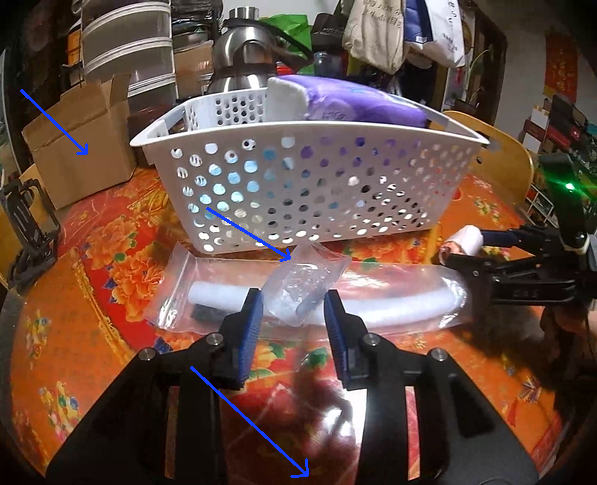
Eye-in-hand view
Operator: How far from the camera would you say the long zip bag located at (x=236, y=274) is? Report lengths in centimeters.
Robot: about 17.6 cm
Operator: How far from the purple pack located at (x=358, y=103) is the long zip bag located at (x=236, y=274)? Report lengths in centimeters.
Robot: about 15.6 cm
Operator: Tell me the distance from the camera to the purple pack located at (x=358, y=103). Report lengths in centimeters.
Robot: about 13.4 cm
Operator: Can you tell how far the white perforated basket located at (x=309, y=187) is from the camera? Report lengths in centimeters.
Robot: about 15.3 cm
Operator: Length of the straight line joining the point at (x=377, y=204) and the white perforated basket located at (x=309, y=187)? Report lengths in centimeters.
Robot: about 6.2 cm
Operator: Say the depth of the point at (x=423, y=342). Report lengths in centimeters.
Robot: about 14.3 cm
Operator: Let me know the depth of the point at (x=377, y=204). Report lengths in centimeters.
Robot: about 17.7 cm
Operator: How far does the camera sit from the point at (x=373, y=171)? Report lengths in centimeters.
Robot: about 15.0 cm
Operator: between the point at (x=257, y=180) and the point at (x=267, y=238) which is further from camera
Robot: the point at (x=267, y=238)
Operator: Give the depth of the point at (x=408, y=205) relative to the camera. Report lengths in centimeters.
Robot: about 18.4 cm
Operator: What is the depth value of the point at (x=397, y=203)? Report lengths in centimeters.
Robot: about 18.0 cm
